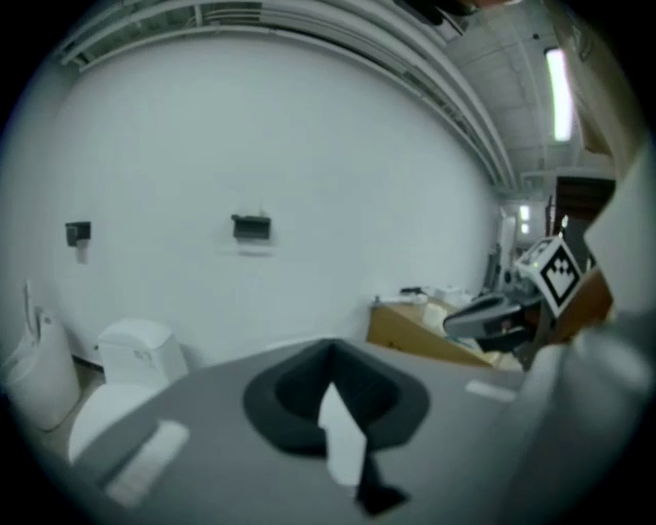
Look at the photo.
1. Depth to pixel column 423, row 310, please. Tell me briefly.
Depth: 94.8 centimeters.
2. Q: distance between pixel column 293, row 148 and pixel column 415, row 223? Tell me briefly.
Roughly 104.0 centimeters.
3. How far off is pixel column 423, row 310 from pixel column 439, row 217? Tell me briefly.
About 93.8 centimeters, straight-line.
